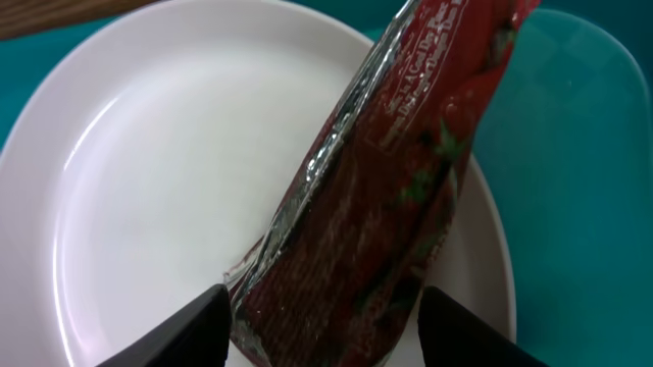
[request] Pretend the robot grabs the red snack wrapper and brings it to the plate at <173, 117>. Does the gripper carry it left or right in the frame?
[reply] left
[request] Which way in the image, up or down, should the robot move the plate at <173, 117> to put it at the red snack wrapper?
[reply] down
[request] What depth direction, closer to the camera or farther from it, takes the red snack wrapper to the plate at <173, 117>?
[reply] farther
